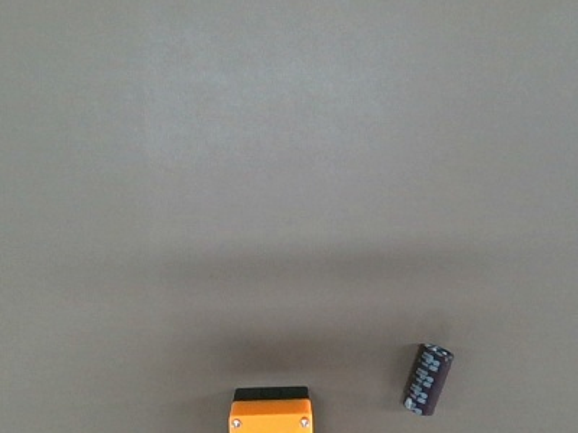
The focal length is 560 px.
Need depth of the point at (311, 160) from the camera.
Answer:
0.504 m
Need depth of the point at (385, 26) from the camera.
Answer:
0.494 m
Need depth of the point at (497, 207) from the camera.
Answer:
0.511 m
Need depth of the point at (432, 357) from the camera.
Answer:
0.503 m
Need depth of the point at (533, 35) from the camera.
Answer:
0.497 m
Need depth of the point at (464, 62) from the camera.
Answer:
0.498 m
